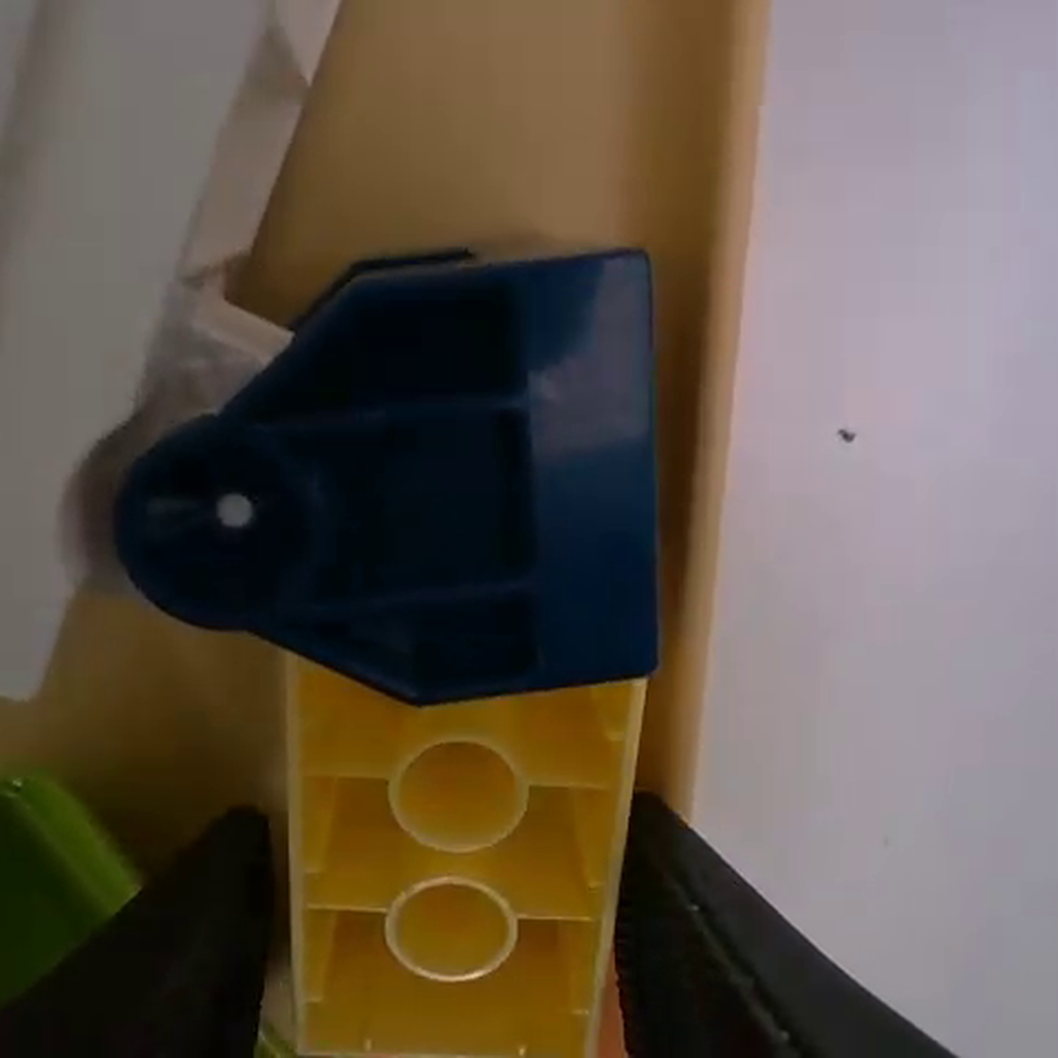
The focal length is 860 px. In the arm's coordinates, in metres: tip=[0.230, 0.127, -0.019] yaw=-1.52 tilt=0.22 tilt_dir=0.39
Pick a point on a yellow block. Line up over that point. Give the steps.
Yellow block: pixel (455, 884)
Going straight down, the gripper lands at: (444, 849)
Offset right in the image ~ 0.002 m
Offset up in the image ~ 0.003 m
Image right, in the arm's axes = (cos(yaw), sin(yaw)) = (cos(-1.52), sin(-1.52)) = (0.051, -0.999)
Image up, in the arm's axes = (-sin(yaw), cos(yaw)) = (0.999, 0.051)
Move = offset right * image right + offset up * image up = 0.002 * (0.051, -0.999) + 0.003 * (0.999, 0.051) = (0.003, -0.002) m
Goal = tip + move = (0.230, 0.127) + (0.003, -0.002) = (0.233, 0.125) m
Length of the move = sqrt(0.003**2 + (-0.002)**2) = 0.004 m
Lined up before moving (within 0.02 m)? 0.004 < 0.02, so yes
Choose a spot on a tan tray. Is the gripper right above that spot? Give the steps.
Tan tray: pixel (732, 239)
Going straight down, the gripper lands at: (444, 849)
Offset right in the image ~ 0.029 m
Offset up in the image ~ 0.065 m
Image right, in the arm's axes = (cos(yaw), sin(yaw)) = (cos(-1.52), sin(-1.52)) = (0.051, -0.999)
Image up, in the arm's axes = (-sin(yaw), cos(yaw)) = (0.999, 0.051)
Move = offset right * image right + offset up * image up = 0.029 * (0.051, -0.999) + 0.065 * (0.999, 0.051) = (0.066, -0.026) m
Goal = tip + move = (0.230, 0.127) + (0.066, -0.026) = (0.296, 0.101) m
Length of the move = sqrt(0.066**2 + (-0.026)**2) = 0.071 m
Lined up (within 0.02 m)? 0.071 >= 0.02, so no
